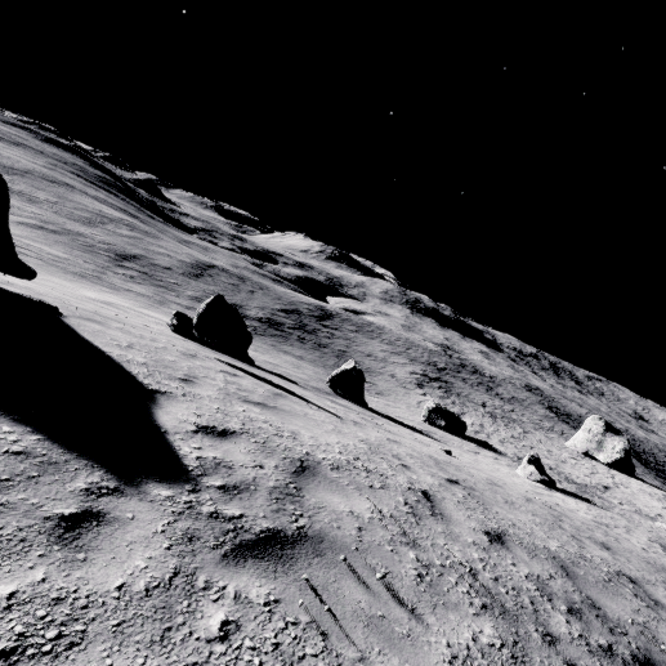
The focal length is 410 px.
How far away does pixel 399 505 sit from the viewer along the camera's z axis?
17.3ft

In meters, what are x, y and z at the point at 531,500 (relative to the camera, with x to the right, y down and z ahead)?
(5.15, 4.35, 10.79)

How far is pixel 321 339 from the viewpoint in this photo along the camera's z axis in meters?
48.0

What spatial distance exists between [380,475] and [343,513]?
182 centimetres

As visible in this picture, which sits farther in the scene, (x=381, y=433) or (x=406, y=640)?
(x=381, y=433)

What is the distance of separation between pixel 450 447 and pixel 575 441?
116 ft

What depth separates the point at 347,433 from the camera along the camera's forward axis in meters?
8.14

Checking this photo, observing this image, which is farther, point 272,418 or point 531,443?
point 531,443

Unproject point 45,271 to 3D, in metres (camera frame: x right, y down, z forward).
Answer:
(-14.54, -3.11, 20.90)

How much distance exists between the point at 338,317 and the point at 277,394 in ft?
187

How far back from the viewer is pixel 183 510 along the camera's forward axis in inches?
126

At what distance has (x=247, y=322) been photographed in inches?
1575

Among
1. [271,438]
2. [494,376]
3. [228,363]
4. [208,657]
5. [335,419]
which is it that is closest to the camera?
[208,657]

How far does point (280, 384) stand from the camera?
12.6 m

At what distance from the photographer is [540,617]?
13.8 ft

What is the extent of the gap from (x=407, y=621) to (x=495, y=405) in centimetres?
5673

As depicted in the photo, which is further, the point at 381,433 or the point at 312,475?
the point at 381,433

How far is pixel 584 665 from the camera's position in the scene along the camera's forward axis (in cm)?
376

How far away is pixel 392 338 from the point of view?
2736 inches

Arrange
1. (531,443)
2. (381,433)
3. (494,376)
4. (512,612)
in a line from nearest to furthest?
1. (512,612)
2. (381,433)
3. (531,443)
4. (494,376)

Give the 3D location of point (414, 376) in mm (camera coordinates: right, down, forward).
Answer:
(10070, 5477, 51215)

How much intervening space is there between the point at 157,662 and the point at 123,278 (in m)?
35.2

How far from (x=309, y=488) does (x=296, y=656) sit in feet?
7.14
